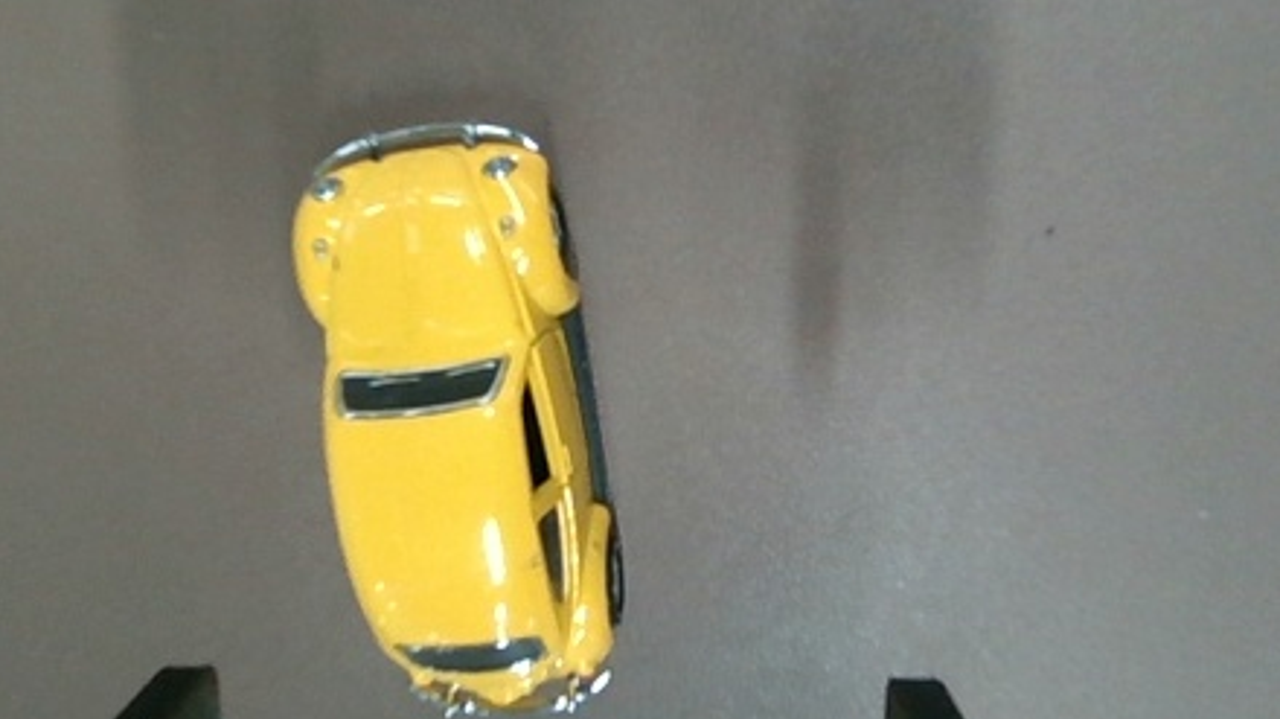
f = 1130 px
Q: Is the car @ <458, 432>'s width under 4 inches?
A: Yes
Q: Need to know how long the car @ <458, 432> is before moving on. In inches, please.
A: 4.3 inches
